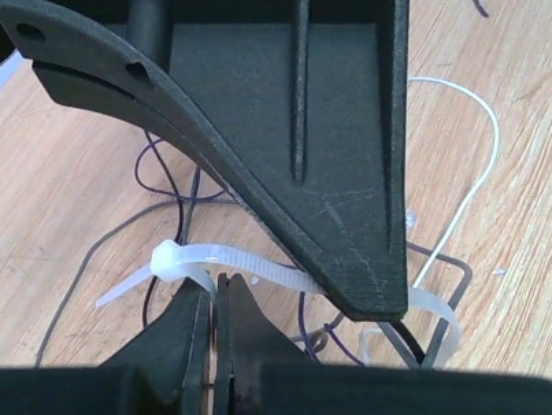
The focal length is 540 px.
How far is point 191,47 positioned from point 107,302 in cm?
24.1

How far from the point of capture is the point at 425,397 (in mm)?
34

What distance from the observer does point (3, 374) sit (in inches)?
1.26

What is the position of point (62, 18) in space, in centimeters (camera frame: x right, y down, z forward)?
(-5.1, -4.5, 12.4)

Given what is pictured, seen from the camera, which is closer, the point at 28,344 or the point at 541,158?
the point at 541,158

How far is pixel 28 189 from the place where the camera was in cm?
45.7

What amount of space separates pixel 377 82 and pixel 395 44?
10 millimetres

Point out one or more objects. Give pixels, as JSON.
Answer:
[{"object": "pale zip tie", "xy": [230, 259]}, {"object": "loose pale wire", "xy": [493, 155]}]

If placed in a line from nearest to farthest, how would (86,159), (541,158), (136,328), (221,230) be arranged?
1. (541,158)
2. (136,328)
3. (221,230)
4. (86,159)

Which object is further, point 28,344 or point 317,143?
point 28,344

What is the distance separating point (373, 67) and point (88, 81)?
0.252ft

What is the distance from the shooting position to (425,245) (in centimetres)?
27.6

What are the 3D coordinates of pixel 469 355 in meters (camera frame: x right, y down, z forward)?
(0.081, 0.063, 0.235)

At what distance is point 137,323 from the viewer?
0.317 metres

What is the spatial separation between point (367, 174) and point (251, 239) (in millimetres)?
199

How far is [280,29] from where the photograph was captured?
139 mm

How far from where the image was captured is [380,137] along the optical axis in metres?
0.131

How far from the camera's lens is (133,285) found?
0.336 m
